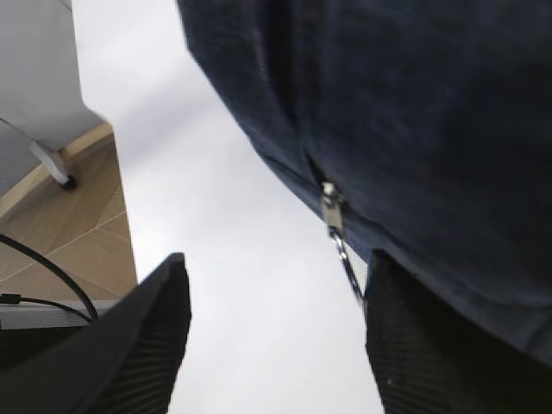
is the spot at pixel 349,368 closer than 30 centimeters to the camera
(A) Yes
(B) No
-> A
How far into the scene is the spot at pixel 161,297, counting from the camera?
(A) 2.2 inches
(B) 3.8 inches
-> B
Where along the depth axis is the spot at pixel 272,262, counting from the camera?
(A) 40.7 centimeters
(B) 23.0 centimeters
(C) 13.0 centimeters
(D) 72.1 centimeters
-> B
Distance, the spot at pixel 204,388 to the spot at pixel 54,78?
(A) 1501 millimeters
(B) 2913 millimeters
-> A
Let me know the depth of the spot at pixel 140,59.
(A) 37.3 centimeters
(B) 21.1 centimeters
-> A
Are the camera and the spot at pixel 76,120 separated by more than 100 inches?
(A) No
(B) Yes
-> A
